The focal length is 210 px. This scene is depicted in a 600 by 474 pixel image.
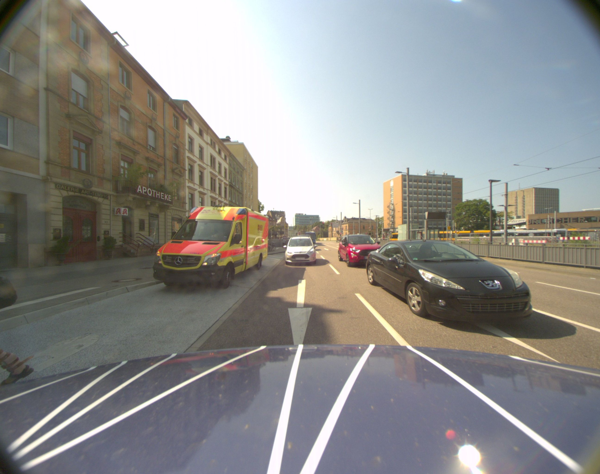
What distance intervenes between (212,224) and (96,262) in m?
12.5

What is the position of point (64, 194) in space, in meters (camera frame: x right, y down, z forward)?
(-13.03, -2.44, 11.60)

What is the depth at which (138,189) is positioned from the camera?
15.5m

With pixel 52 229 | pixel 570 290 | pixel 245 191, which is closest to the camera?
pixel 570 290

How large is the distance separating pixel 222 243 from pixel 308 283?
3306mm

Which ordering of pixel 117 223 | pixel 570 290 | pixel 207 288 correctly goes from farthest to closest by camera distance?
pixel 117 223, pixel 570 290, pixel 207 288

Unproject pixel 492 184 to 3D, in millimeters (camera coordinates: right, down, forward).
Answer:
(11323, -3268, 12504)

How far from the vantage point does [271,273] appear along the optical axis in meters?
9.84

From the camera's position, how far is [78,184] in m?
12.3

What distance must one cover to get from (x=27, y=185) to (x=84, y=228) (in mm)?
3529

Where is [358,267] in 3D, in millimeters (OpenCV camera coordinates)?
(2935, 1441, 10831)

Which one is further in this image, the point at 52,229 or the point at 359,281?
the point at 52,229

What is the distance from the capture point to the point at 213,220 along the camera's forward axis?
7056 millimetres

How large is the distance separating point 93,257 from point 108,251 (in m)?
0.83

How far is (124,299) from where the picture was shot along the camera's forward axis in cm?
545

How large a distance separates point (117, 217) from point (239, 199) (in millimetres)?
30011

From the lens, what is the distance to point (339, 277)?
8564mm

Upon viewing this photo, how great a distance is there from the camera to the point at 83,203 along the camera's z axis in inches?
513

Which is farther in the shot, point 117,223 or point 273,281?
point 117,223

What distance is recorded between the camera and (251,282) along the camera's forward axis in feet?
26.0

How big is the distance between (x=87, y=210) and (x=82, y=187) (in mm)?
1957

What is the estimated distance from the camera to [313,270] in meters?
10.3

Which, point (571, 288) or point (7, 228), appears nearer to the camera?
point (571, 288)
